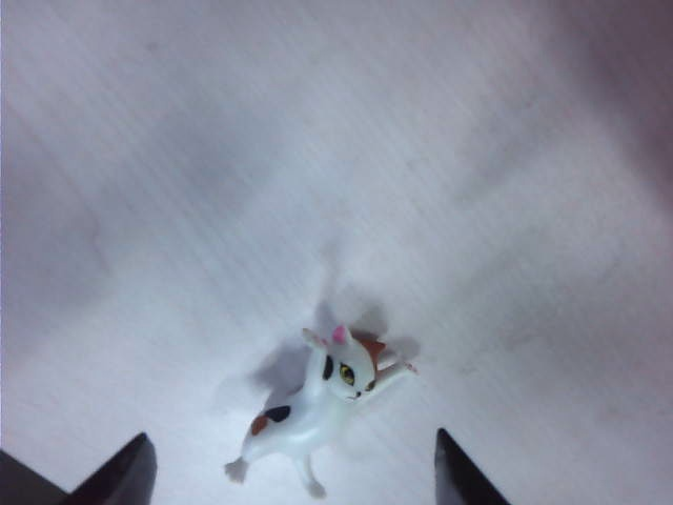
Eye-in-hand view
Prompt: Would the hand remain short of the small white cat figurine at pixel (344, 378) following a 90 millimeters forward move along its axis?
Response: No.

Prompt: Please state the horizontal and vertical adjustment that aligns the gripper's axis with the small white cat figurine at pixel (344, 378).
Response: Right: 9 millimeters, then down: 20 millimeters.

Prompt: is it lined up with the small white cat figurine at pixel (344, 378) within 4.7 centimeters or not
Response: Yes.

